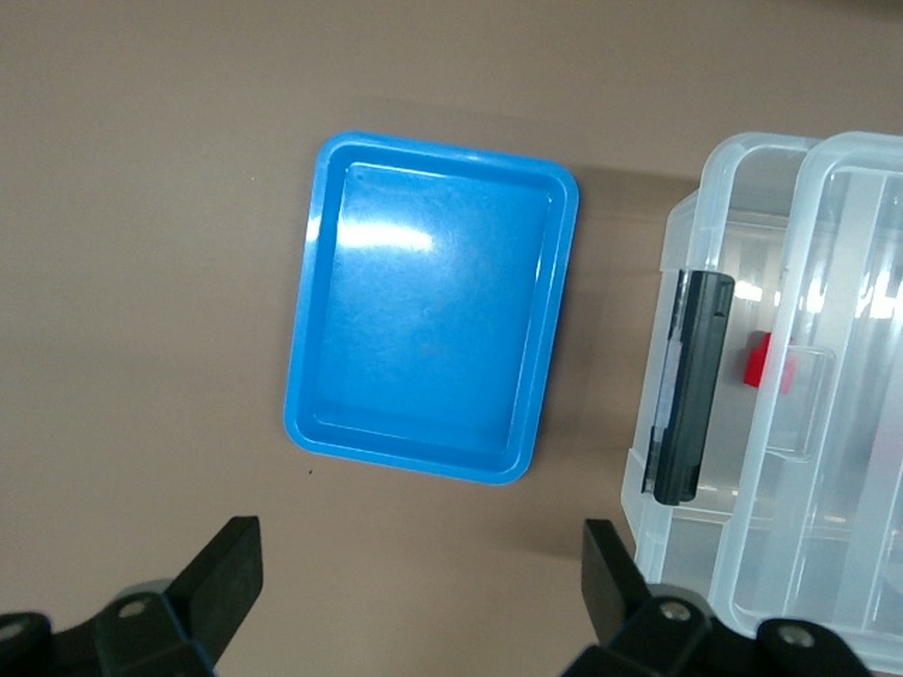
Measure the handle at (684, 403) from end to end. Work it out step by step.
True span ≈ 17.9 cm
Edges: (666, 505), (708, 270)
Span in pixels = √((708 - 666)² + (505 - 270)²) = 239 px
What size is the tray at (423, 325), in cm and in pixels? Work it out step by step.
True span ≈ 33.0 cm
Edges: (400, 466), (453, 146)
Span in pixels = √((453 - 400)² + (466 - 146)²) = 324 px
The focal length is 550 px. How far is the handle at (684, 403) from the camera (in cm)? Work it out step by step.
Distance from the camera = focal length × true span / span in pixels = 550 × 17.9 / 239 = 41.2 cm
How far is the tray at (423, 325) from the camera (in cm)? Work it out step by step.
Distance from the camera = focal length × true span / span in pixels = 550 × 33.0 / 324 = 56.0 cm
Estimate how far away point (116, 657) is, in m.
0.09
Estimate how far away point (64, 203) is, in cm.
58.9
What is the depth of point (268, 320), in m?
0.59
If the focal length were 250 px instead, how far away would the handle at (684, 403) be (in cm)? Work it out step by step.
Distance from the camera = focal length × true span / span in pixels = 250 × 17.9 / 239 = 18.7 cm
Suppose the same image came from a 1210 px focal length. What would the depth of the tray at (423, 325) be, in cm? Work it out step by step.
Distance from the camera = focal length × true span / span in pixels = 1210 × 33.0 / 324 = 123.2 cm
